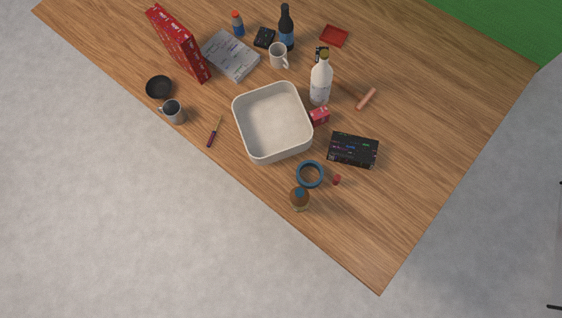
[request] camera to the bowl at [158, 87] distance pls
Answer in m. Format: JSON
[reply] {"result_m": 1.41}
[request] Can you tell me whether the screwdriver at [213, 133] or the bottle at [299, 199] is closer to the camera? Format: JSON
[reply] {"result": "bottle"}
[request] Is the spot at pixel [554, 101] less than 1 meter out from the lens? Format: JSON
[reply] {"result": false}
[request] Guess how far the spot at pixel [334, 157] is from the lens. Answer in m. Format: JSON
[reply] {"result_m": 1.23}
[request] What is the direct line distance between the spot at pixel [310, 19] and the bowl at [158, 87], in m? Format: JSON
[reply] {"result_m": 0.71}
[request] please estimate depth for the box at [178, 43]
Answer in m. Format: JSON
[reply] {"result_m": 1.15}
